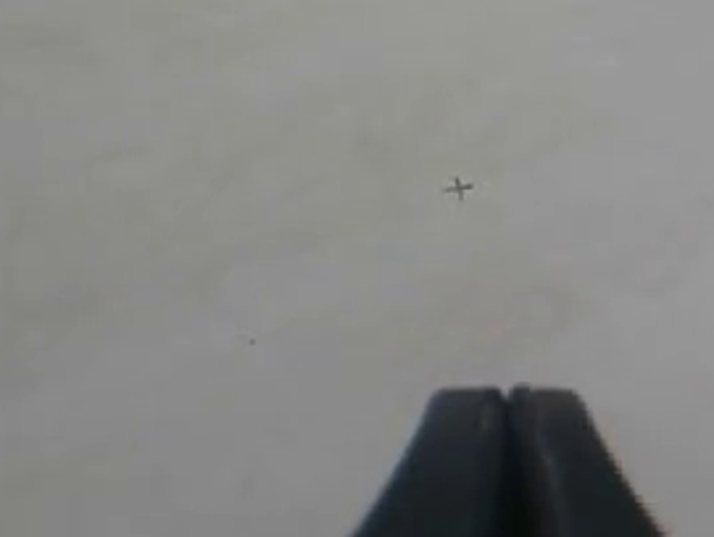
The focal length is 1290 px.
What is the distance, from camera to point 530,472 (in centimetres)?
10.0

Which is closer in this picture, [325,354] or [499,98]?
[325,354]

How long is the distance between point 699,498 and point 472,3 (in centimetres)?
19.3

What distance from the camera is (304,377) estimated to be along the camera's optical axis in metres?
0.34

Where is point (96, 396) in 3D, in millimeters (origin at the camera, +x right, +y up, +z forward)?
(-62, -30, 328)

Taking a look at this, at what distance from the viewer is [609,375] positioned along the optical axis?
343 millimetres

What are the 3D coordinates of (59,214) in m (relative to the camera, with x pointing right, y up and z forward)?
(-0.080, 0.015, 0.363)

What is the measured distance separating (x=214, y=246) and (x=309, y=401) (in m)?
0.06

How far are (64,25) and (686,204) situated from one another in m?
0.20

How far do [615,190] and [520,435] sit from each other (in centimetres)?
29.0

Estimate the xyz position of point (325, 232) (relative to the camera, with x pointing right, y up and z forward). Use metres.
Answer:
(-0.009, 0.010, 0.366)

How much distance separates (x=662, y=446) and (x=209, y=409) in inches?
4.49

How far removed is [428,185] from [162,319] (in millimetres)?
88

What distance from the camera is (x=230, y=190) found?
0.37 metres

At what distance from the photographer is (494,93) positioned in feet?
1.34

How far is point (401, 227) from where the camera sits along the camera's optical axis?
0.37 meters

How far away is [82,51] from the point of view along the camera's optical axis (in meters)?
0.41

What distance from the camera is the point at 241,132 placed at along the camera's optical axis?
1.273ft

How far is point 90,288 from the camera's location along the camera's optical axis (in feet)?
1.14
